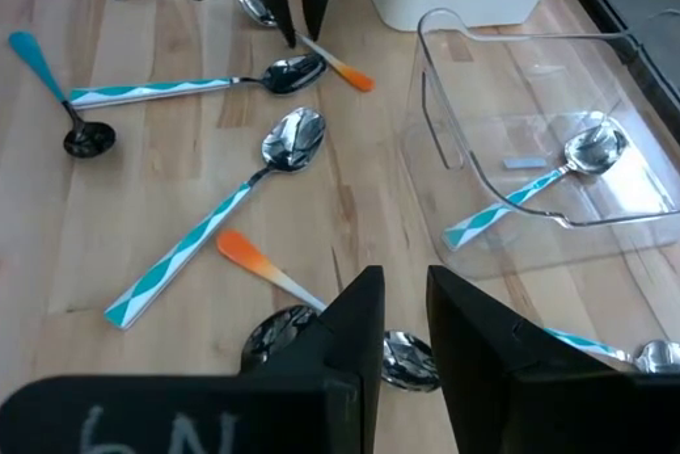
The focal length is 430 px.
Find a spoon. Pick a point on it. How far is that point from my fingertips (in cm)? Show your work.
Where the fingertips would meet: at (414, 287), depth ~ 10.9 cm
Spoon: at (292, 141), depth ~ 32.1 cm
Ahead = object depth - fingertip depth = 32.1 - 10.9 = 21.2 cm
Right of the fingertips ~ -7.1 cm
Down from the fingertips ~ -7.3 cm
Distance = sqrt(ahead**2 + right**2 + down**2) = sqrt(21.2**2 + (-7.1)**2 + (-7.3)**2) = 23.5 cm
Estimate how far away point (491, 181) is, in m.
0.357
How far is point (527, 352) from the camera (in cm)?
6.4
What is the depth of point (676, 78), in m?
0.457
